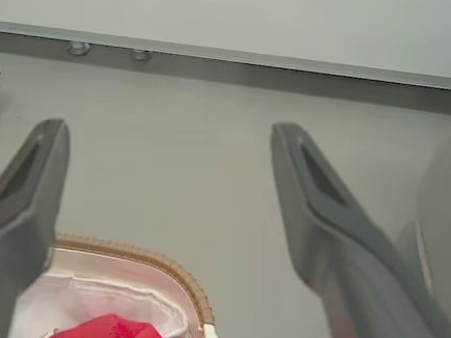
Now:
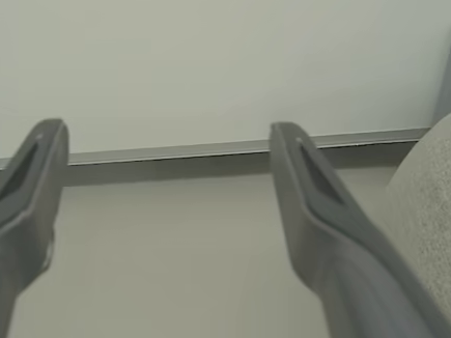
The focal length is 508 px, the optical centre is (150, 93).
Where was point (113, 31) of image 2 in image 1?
out of view
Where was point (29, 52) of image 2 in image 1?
out of view
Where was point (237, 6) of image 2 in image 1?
out of view
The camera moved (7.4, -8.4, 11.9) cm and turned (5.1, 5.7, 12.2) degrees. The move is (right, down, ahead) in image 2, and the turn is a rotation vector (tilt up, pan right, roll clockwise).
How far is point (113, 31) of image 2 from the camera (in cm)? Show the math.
Match in image 1: out of view, so can't triangulate
Estimated depth ≈ 53.9 cm
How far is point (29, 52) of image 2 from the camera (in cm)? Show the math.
Match in image 1: out of view, so can't triangulate
Estimated depth ≈ 55.9 cm
